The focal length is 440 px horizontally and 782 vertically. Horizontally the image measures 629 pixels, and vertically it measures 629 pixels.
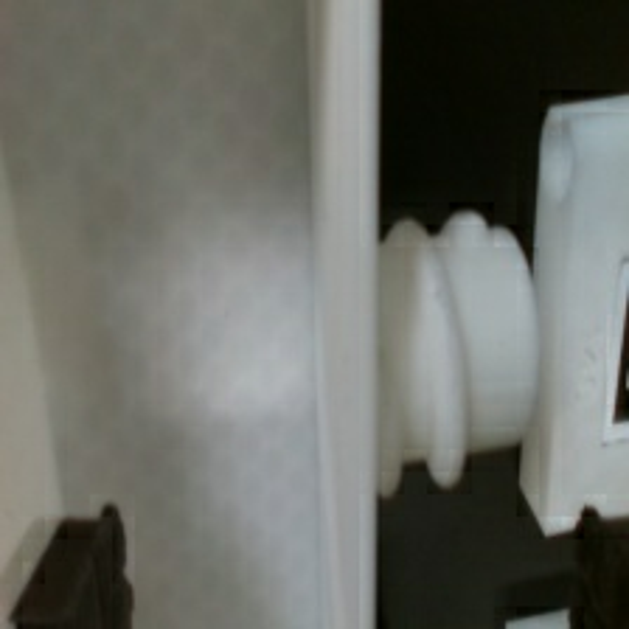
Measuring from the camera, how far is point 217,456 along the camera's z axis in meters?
0.103

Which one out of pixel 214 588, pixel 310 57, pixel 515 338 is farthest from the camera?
pixel 214 588

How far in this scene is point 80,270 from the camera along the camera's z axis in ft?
0.299

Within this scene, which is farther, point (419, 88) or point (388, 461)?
point (419, 88)

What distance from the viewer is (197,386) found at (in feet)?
0.326

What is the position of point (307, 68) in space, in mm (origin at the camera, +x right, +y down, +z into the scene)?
(-2, -27, 88)

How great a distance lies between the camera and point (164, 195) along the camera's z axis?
9.0 cm

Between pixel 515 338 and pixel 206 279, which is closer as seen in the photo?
pixel 515 338

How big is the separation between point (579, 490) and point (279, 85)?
8.5 cm

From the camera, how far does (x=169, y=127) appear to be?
8.8 centimetres

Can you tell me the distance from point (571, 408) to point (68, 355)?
0.359ft

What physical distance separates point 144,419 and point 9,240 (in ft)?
0.109

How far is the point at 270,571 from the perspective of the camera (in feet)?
0.366

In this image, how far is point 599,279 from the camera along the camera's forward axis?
93mm

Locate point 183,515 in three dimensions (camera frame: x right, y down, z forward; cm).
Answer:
(-3.2, 2.7, 10.5)

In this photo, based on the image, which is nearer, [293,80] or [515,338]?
[515,338]

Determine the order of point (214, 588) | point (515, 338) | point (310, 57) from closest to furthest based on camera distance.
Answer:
point (515, 338)
point (310, 57)
point (214, 588)

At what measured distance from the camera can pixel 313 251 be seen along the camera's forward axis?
0.313 feet

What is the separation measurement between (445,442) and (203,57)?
0.060 m

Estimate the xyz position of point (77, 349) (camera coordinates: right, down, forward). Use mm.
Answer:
(-51, 5, 94)

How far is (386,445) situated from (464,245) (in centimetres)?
2.1

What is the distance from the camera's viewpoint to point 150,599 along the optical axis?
0.109m
